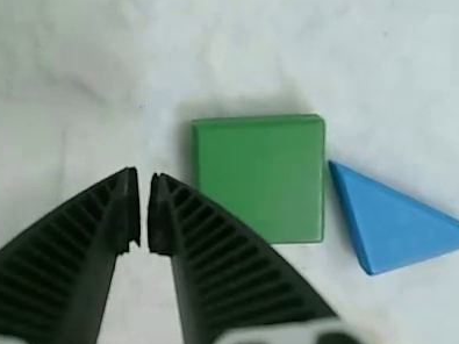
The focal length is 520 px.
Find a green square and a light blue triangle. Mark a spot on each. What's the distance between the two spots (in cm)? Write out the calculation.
Green square: at (259, 179), depth ≈ 14.3 cm
Light blue triangle: at (396, 219), depth ≈ 14.8 cm
Gap across the image ≈ 4.1 cm
Depth gap = 14.8 - 14.3 = 0.5 cm
Total distance = √(gap across the image² + depth gap²) = √(4.1² + 0.5²) = 4.1 cm
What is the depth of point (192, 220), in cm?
10.9
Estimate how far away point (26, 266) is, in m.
0.093
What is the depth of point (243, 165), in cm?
14.2
